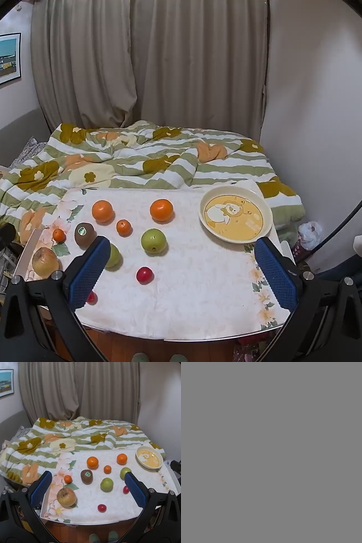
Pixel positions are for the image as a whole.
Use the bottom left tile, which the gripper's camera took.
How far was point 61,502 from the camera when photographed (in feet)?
0.812

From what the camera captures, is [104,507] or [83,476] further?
[83,476]

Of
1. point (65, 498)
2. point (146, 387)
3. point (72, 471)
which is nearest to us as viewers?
point (65, 498)

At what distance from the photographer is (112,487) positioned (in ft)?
1.033

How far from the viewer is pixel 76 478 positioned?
379 millimetres

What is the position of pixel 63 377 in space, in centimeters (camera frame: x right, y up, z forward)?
(-41.1, 113.7, 87.4)

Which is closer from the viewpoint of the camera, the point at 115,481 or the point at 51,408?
the point at 115,481

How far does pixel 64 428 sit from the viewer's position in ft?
3.510

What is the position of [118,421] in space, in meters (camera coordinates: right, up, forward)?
(0.488, 0.519, 1.346)

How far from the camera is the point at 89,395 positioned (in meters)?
1.213

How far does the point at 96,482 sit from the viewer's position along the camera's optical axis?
0.363 metres

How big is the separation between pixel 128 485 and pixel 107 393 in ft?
4.903

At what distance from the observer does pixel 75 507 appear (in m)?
0.276

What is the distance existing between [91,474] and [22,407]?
5.668 feet

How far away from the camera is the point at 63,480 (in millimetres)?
370

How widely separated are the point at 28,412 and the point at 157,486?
6.416ft

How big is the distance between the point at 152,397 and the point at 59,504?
1.499 metres
